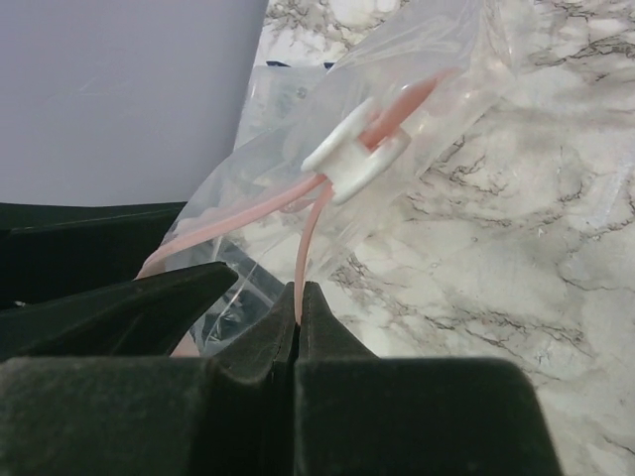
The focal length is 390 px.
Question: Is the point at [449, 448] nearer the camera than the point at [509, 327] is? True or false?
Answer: true

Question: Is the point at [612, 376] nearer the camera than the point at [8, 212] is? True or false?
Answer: false

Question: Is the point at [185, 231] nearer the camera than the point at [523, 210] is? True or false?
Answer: true

